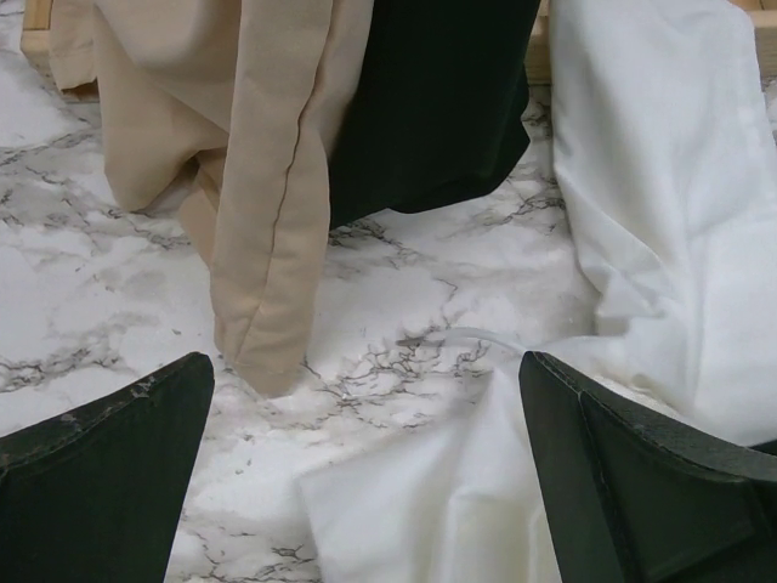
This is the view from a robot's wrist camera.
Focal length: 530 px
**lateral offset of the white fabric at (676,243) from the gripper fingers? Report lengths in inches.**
7.3 right

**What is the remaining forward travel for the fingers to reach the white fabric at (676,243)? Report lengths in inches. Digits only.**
6.0

